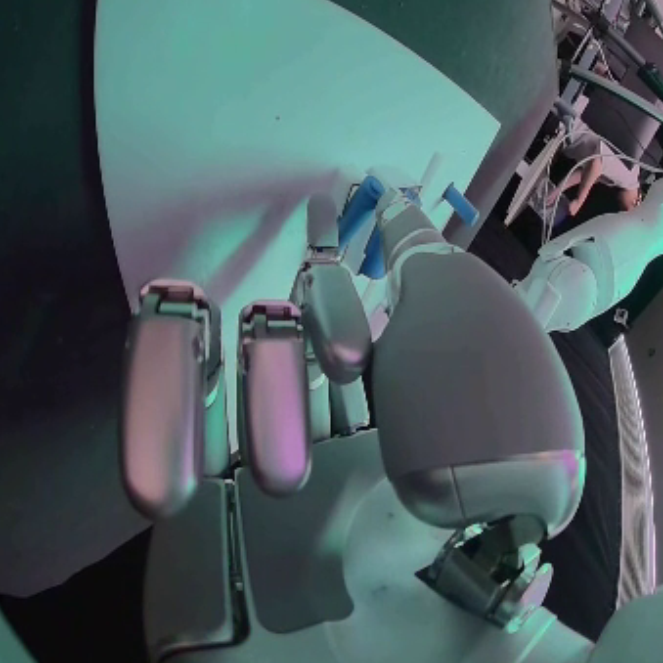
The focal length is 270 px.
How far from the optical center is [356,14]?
0.248 ft

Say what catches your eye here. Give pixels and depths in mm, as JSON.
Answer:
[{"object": "slim blue peg", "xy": [356, 210], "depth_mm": 139}]

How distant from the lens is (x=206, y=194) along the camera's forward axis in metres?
0.10

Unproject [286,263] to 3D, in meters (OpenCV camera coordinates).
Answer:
(-0.028, -0.033, 0.160)

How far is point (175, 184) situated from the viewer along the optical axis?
0.272 feet

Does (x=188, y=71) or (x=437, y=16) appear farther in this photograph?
(x=437, y=16)

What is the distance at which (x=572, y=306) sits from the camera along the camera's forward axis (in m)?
0.26

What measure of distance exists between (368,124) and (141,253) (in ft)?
0.40

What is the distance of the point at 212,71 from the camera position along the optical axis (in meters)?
0.06

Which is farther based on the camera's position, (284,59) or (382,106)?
(382,106)

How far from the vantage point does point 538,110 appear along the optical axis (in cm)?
34.1

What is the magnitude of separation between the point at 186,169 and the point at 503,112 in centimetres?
36.1

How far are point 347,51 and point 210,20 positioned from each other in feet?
0.20

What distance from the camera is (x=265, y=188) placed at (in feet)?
0.37

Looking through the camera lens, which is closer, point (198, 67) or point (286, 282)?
point (198, 67)

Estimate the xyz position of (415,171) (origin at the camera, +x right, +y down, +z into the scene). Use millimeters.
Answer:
(68, -105, 190)

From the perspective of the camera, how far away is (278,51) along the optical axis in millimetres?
72
